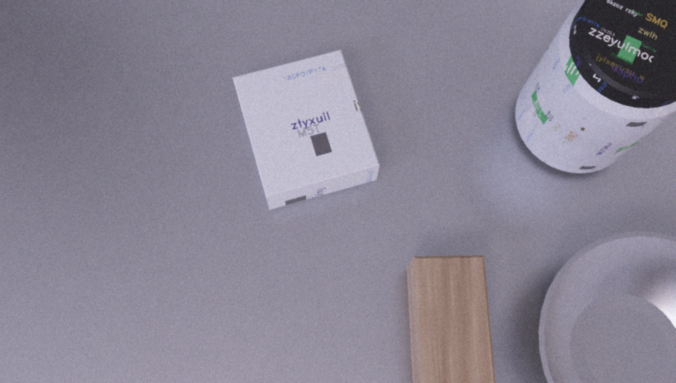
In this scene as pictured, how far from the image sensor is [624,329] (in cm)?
40.1

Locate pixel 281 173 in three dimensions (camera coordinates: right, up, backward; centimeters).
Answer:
(-3.4, 1.1, -39.9)

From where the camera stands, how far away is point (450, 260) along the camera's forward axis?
1.238 ft

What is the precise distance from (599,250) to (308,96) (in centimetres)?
19.3

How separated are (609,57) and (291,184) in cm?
18.5

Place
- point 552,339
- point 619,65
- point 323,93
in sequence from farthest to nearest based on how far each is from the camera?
point 323,93
point 552,339
point 619,65

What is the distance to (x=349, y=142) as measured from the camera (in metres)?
0.405

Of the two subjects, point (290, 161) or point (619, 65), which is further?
point (290, 161)

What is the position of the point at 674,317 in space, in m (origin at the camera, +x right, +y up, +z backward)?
(0.200, -0.075, -0.401)

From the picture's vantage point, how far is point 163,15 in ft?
1.517

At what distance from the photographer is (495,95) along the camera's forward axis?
0.449 metres

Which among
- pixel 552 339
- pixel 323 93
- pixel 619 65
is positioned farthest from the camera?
pixel 323 93

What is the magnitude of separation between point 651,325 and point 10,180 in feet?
1.325

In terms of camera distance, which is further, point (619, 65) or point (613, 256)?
point (613, 256)

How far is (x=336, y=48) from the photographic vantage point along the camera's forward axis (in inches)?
18.01

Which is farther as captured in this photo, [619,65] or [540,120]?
[540,120]

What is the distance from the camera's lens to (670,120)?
446mm

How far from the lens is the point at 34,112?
0.439 meters

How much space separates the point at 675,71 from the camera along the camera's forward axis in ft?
1.091

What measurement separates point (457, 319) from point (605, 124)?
131 mm

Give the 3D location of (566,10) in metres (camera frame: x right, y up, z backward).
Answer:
(0.159, 0.126, -0.470)

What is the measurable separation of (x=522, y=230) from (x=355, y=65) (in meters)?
0.154

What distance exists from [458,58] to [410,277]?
0.159m
